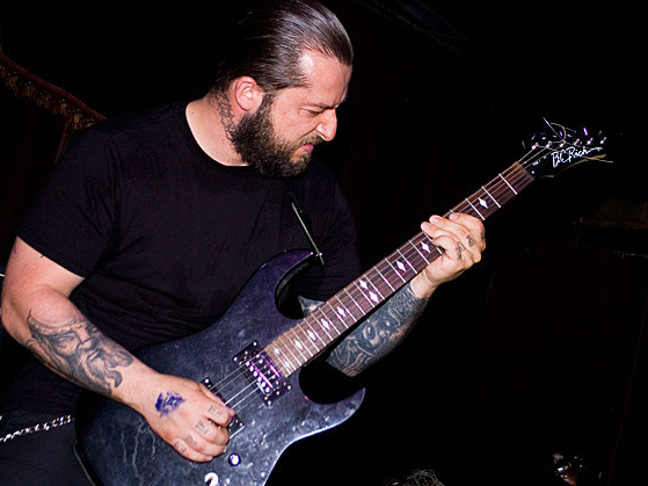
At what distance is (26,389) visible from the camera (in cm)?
191

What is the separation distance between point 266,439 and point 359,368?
62cm

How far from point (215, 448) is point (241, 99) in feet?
3.73

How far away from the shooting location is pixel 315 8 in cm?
208

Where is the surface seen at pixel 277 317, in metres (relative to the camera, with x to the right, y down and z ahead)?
(-0.15, 0.25, 2.01)

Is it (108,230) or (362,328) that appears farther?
(362,328)

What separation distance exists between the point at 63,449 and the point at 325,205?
1.22 m

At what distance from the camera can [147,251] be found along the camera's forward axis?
1.98m

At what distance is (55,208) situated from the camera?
179 centimetres

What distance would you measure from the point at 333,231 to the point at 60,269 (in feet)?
3.34

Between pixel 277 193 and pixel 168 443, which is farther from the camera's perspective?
pixel 277 193

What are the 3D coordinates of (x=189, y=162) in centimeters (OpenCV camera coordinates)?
(-46, -27, 206)

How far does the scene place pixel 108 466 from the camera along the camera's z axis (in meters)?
1.78

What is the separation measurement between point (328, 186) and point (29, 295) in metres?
1.15

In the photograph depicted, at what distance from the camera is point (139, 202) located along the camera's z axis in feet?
6.44

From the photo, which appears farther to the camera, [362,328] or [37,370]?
[362,328]

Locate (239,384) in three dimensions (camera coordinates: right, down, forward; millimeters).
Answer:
(-268, 448, 1907)

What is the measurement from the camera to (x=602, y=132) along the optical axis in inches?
81.5

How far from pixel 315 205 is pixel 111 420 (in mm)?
1042

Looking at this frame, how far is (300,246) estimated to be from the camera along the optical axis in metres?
2.25

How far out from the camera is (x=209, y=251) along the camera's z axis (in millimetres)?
2054
